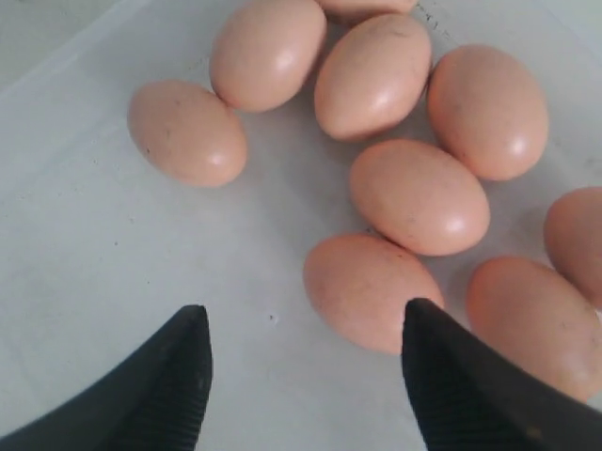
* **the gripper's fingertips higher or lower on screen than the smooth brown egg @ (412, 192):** lower
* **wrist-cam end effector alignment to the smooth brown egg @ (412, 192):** right 4.3 centimetres and up 1.7 centimetres
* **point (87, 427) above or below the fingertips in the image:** below
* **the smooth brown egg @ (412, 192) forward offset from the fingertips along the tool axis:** 6.8 centimetres
